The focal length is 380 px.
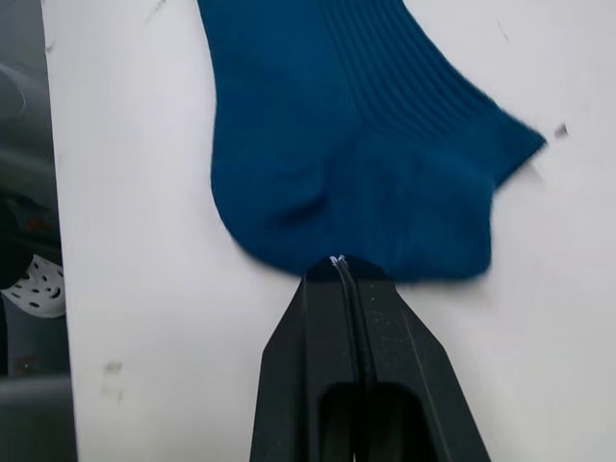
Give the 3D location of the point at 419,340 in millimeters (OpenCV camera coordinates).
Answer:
(19, 19, 65)

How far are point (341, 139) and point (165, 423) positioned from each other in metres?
0.091

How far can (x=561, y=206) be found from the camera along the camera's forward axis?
113 mm

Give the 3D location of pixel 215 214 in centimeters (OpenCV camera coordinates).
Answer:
(-2.6, -0.5, 10.6)

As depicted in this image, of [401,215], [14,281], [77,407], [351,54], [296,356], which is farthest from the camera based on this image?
[14,281]

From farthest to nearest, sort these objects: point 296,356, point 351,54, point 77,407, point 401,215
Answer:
point 351,54
point 401,215
point 77,407
point 296,356

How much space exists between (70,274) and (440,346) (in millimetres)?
92

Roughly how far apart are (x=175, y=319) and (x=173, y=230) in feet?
0.080

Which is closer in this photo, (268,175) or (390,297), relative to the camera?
(390,297)

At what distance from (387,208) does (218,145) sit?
2.15 inches

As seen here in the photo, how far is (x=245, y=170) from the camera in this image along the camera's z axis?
11.2cm

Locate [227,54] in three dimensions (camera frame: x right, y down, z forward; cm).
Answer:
(-2.8, -6.1, 12.9)

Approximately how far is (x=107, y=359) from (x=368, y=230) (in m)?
0.075

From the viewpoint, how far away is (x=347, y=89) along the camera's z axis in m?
0.127

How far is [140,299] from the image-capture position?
0.097m

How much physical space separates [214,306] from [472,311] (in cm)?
6.8

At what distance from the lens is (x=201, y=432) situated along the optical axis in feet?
0.283

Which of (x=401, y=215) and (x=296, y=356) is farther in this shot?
(x=401, y=215)

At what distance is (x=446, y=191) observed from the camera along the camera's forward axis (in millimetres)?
110

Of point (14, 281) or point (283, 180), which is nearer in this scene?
point (283, 180)

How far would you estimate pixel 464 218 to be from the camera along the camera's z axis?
108 millimetres

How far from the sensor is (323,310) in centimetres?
6.8

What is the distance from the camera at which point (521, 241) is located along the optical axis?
107 mm
